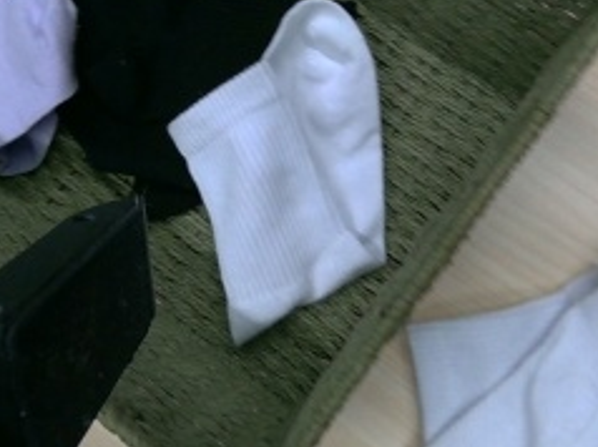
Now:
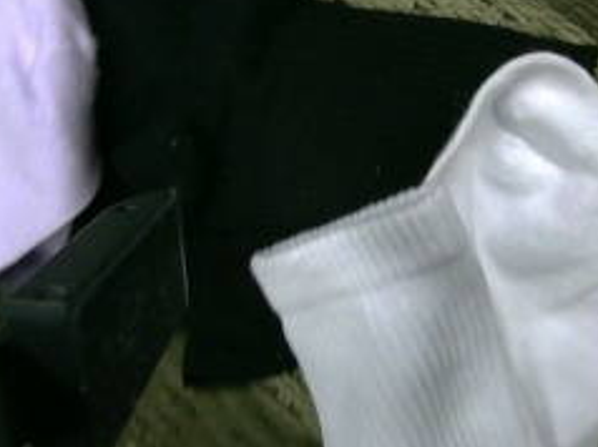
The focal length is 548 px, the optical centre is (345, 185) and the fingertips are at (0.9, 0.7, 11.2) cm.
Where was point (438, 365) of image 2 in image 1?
[274, 167]
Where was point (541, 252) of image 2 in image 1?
[335, 113]
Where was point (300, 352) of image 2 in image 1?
[198, 178]
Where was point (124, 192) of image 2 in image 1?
[94, 95]
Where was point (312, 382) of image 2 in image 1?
[205, 193]
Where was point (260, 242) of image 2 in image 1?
[172, 116]
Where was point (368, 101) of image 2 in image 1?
[236, 41]
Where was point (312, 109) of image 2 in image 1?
[204, 46]
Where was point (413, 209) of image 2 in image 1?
[252, 74]
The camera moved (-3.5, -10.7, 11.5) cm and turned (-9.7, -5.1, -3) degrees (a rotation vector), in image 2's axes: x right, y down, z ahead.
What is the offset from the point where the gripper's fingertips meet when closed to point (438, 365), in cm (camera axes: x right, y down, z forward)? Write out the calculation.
Same point in image 1: (274, 167)
Lens distortion: small
Without the rotation = (274, 167) rotated by (9.7, 5.1, 3) degrees = (326, 71)
Shift in y = 71 - 365 = -294 px
Pixels from centre = 71 - 185 = -114 px
Depth = (focal length * move down - pixels from centre * move ahead) / shift = (548 * (-10.7) - (-114) * 11.5) / (-294) = (-5863.6 - (-1311)) / (-294) = -4552.6 / (-294) = 15.5 cm
Right of the camera = (x - centre x) * depth / focal length = (438 - 345) * 15.5 / 548 = 2.6 cm
Down from the camera = (y - centre y) * depth / focal length = (365 - 185) * 15.5 / 548 = 5.1 cm
Offset = (right, down, depth) - fingertips = (2.6, 5.1, 15.5) - (0.9, 0.7, 11.2) = (1.7, 4.4, 4.3) cm
Between the fingers? no
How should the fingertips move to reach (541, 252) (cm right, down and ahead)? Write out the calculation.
Same point in image 1: (335, 113)
Lens distortion: small
Without the rotation = (335, 113) rotated by (9.7, 5.1, 3) degrees = (391, 16)
Shift in y = 16 - 252 = -236 px
Pixels from centre = 16 - 185 = -169 px
Depth = (focal length * move down - pixels from centre * move ahead) / shift = (548 * (-10.7) - (-169) * 11.5) / (-236) = (-5863.6 - (-1943.5)) / (-236) = -3920.1 / (-236) = 16.6 cm
Right of the camera = (x - centre x) * depth / focal length = (541 - 345) * 16.6 / 548 = 5.9 cm
Down from the camera = (y - centre y) * depth / focal length = (252 - 185) * 16.6 / 548 = 2.0 cm
Offset = (right, down, depth) - fingertips = (5.9, 2.0, 16.6) - (0.9, 0.7, 11.2) = (5.0, 1.3, 5.4) cm
Between the fingers? no
